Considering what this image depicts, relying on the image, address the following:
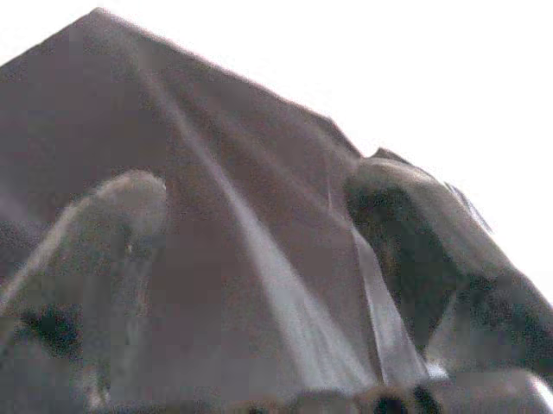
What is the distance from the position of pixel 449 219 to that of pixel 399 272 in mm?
17

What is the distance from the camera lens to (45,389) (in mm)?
58

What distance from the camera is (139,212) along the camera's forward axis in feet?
0.262

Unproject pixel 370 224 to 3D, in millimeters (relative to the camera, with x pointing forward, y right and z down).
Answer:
(84, 22, 5)

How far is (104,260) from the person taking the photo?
0.067 m

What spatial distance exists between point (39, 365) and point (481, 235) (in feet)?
0.265

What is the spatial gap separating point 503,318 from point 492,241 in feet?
0.044

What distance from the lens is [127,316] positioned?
0.236 feet

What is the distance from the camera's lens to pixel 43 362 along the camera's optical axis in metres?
0.061

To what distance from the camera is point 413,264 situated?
7.1cm

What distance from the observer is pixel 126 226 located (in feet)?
0.244

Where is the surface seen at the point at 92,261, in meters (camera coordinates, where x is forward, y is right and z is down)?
(0.065, -0.034, 0.011)

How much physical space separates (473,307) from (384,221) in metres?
0.025

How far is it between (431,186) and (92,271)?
67 millimetres

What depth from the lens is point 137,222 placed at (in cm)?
7.8

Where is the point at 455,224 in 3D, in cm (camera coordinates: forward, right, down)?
(6.4, 3.3, 0.4)

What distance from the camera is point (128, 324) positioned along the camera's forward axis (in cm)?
7.2

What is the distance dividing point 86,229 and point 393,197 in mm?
62
